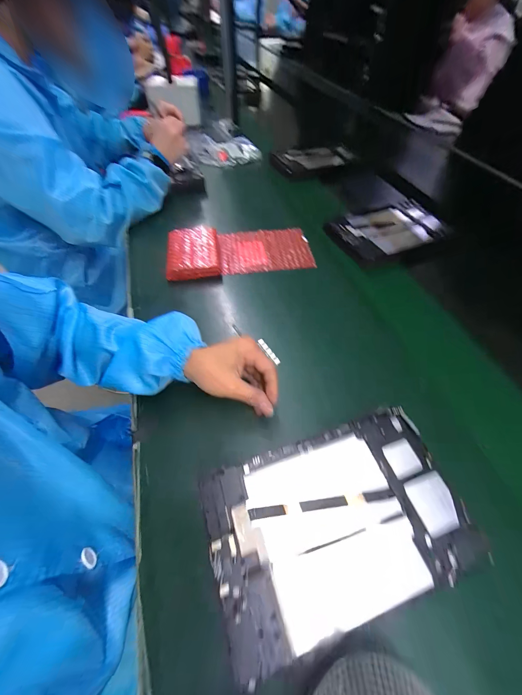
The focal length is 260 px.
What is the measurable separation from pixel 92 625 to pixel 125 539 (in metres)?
0.082

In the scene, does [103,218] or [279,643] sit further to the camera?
[103,218]

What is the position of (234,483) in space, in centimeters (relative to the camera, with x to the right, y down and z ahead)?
(-2.7, 14.0, 27.1)

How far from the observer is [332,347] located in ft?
1.540

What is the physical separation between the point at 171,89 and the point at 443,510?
1327mm

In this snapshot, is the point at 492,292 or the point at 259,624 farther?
the point at 492,292

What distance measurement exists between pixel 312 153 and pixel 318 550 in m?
0.951

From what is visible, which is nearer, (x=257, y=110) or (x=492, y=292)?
(x=492, y=292)

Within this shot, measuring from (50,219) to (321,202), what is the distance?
73.2 cm

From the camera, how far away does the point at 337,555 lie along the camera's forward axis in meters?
0.238

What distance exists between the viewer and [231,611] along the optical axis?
0.217 m

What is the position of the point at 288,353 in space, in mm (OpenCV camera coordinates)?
(51, 12, 486)

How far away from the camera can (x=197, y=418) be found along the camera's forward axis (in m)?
0.341

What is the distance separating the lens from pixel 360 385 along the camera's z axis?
454 millimetres

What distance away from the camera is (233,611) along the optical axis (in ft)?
0.713

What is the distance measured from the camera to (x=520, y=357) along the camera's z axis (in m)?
0.709

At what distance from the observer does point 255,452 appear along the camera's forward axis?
11.46 inches

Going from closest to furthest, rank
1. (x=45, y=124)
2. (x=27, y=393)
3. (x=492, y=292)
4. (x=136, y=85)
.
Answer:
(x=27, y=393)
(x=45, y=124)
(x=492, y=292)
(x=136, y=85)

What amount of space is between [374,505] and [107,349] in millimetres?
336

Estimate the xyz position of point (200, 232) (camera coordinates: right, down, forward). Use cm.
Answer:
(-11.7, -22.3, 51.3)

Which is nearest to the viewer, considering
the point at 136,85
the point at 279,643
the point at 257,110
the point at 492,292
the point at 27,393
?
the point at 279,643

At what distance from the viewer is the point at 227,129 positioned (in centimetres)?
90.6

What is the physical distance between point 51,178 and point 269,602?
702mm
